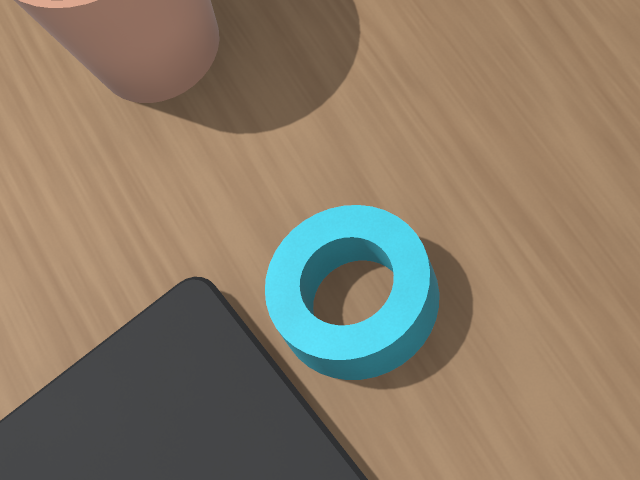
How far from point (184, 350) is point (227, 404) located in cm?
2.6

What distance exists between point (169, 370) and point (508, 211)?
0.128 meters

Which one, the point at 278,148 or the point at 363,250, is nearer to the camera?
the point at 363,250

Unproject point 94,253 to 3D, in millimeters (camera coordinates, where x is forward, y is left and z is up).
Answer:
(541, 82, -5)

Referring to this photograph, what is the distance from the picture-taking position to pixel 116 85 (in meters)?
0.552

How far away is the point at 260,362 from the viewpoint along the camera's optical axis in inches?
19.42

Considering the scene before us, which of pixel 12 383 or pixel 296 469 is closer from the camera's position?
pixel 296 469

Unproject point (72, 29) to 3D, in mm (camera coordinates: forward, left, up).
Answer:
(505, 85, 72)

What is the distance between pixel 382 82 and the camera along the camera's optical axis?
0.544 meters

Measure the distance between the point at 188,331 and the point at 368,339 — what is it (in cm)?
6.5

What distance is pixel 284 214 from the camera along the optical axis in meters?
0.529

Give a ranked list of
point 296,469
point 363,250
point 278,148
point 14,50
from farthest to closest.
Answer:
point 14,50 → point 278,148 → point 363,250 → point 296,469

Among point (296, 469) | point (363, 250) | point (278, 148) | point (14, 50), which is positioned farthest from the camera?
point (14, 50)

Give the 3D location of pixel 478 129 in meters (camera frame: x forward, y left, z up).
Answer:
(0.526, -0.056, 0.039)

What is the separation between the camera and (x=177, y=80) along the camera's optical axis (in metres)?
0.553

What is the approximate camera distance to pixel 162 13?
0.513 metres

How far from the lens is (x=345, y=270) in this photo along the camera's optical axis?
20.24 inches

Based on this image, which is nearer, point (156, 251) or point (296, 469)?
point (296, 469)

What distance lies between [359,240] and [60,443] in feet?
0.399

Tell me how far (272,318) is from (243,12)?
0.141 m

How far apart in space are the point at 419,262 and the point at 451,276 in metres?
0.021

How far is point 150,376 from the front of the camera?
0.501m

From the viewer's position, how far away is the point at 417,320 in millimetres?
481
